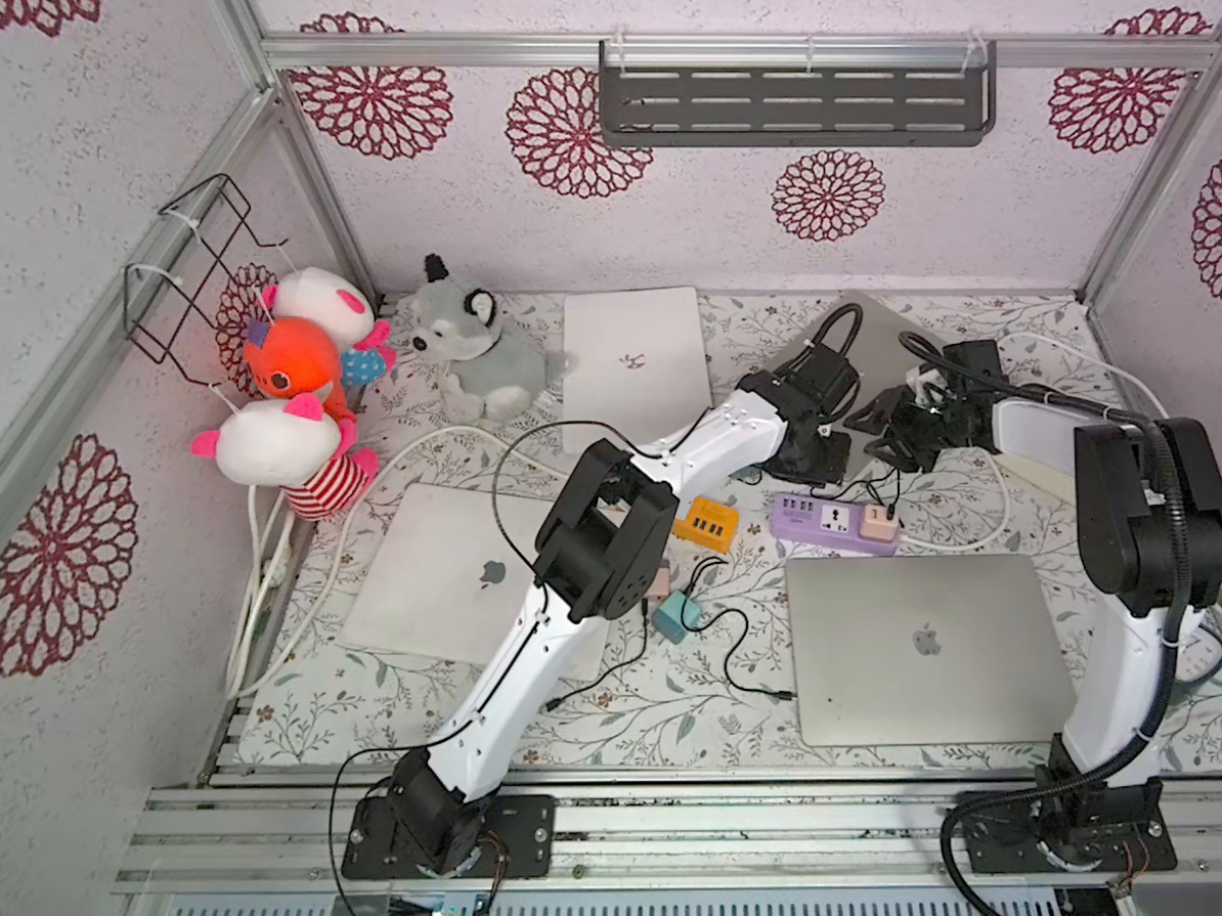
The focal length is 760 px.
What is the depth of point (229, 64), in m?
0.92
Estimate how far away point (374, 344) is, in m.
1.03
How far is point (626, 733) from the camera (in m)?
0.82
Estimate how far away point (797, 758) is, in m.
0.81
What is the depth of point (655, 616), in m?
0.89
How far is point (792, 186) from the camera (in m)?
1.13
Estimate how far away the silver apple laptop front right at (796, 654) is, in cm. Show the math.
Real span ≈ 21.6 cm
Endpoints: (785, 559), (808, 748)
Span in the image = √((808 - 785)² + (748 - 559)²) = 190 px
Distance from the camera = focal length × real span / span in the image = 760 × 21.6 / 190 = 86.4 cm
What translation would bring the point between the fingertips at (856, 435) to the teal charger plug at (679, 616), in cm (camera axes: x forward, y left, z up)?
-16.5, 23.5, -19.2
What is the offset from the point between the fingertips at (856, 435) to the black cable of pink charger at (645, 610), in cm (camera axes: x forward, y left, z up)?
-13.7, 27.6, -19.3
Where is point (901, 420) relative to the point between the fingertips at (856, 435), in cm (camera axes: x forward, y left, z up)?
-9.7, -3.5, 2.7
